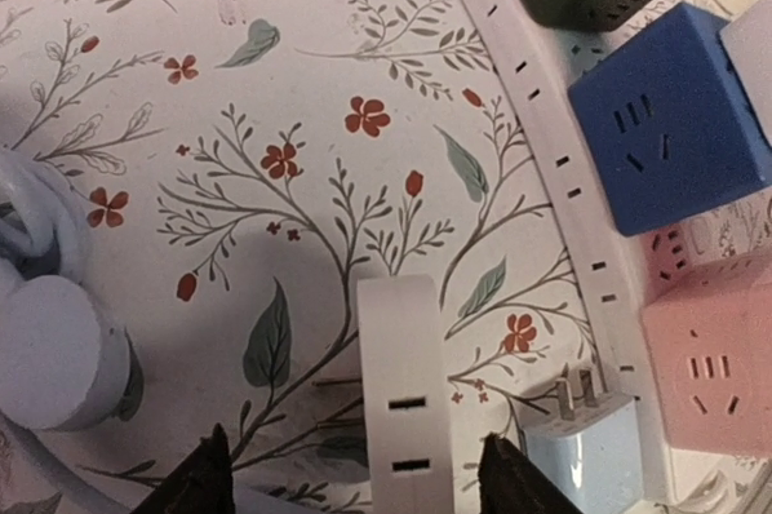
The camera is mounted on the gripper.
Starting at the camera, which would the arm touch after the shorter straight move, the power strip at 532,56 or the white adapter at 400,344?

The white adapter

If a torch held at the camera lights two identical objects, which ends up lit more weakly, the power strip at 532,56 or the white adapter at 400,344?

The power strip

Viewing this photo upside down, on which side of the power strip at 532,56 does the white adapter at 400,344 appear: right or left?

Right

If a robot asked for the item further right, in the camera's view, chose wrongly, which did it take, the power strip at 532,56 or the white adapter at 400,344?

The white adapter

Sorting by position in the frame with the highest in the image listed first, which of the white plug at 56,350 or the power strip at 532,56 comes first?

The power strip

